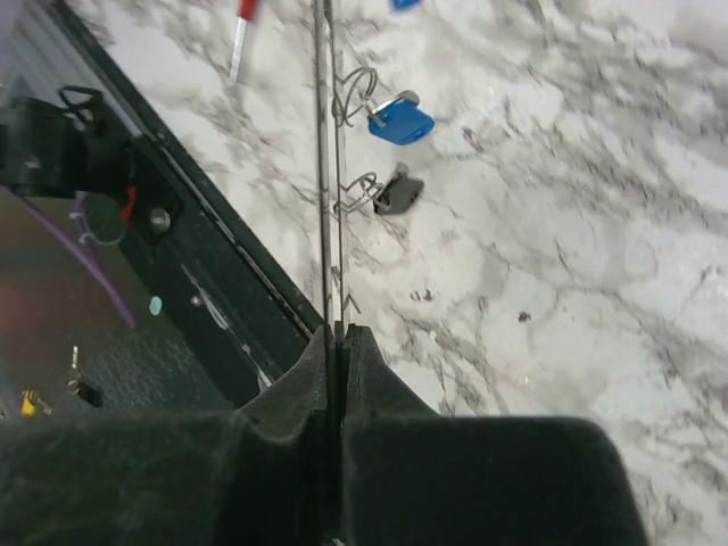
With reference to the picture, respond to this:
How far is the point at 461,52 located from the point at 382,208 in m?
0.139

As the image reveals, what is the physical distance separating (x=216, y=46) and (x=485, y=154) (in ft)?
1.001

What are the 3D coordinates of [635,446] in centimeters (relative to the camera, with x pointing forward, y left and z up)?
(32.2, -19.5, -12.4)

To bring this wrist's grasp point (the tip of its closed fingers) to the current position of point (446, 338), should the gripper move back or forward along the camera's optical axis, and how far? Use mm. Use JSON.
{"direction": "forward", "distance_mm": 227}

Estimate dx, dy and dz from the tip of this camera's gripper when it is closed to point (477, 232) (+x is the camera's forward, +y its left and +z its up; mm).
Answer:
(209, -94, 55)

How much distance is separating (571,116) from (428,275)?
0.162 meters

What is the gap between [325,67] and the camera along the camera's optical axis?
0.405m

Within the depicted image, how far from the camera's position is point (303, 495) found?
0.054m

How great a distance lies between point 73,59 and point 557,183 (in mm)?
597

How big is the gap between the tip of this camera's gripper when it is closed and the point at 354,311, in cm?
26.0

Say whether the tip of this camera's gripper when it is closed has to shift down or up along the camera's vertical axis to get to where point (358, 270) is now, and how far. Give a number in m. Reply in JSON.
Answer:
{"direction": "up", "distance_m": 0.025}

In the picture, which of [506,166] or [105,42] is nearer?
[506,166]

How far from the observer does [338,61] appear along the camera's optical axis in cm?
39.9

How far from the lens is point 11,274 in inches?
25.46

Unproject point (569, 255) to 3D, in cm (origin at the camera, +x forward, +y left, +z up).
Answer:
(33.1, -15.0, 1.6)

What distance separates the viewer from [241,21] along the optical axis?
44.0cm

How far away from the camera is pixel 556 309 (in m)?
0.338

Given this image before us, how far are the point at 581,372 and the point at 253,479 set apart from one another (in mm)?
342

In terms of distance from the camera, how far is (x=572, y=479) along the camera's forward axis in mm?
30

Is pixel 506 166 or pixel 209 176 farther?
pixel 209 176

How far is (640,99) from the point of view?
0.997 feet

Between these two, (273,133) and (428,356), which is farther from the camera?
(273,133)

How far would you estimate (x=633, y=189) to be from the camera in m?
0.310

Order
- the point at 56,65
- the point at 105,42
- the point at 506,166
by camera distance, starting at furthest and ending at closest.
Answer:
the point at 56,65 > the point at 105,42 > the point at 506,166

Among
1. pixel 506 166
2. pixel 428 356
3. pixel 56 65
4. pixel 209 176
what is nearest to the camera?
pixel 506 166

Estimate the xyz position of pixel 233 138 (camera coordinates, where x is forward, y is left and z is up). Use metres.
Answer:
(0.456, 0.137, 0.142)

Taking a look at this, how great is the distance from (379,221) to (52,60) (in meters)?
0.511
